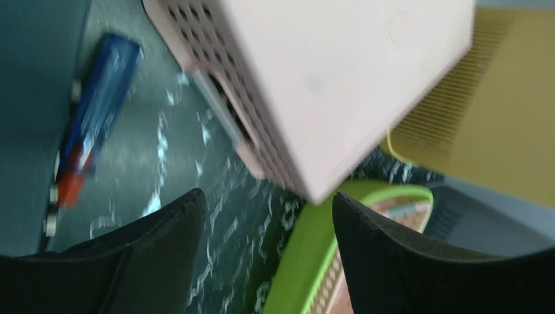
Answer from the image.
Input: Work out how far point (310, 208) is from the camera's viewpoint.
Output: 37 cm
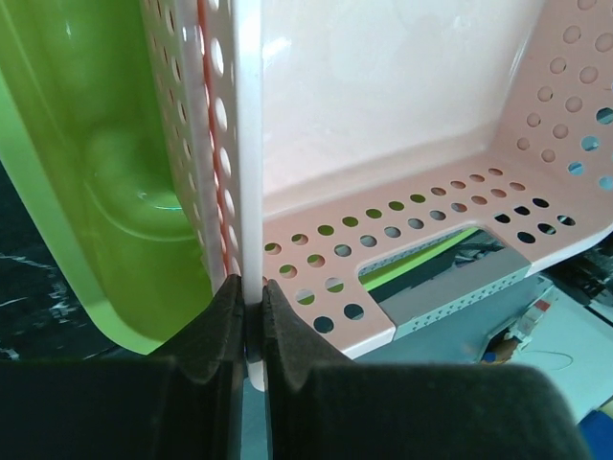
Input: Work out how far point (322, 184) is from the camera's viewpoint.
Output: 23 cm
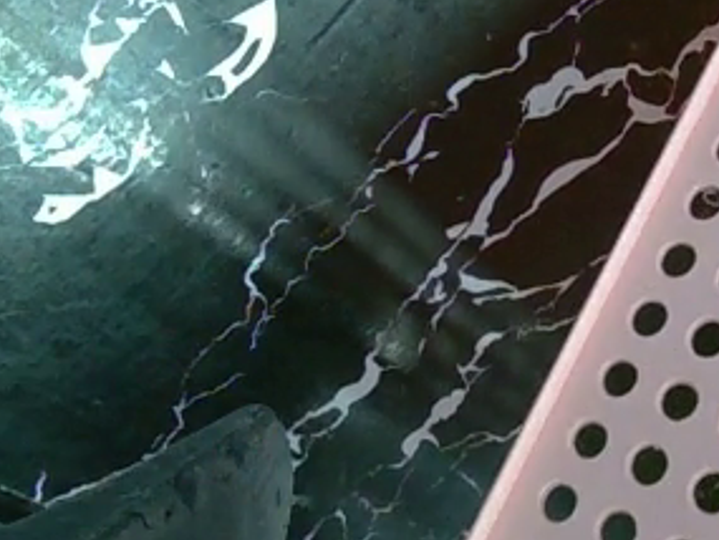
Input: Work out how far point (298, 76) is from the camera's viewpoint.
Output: 29 cm
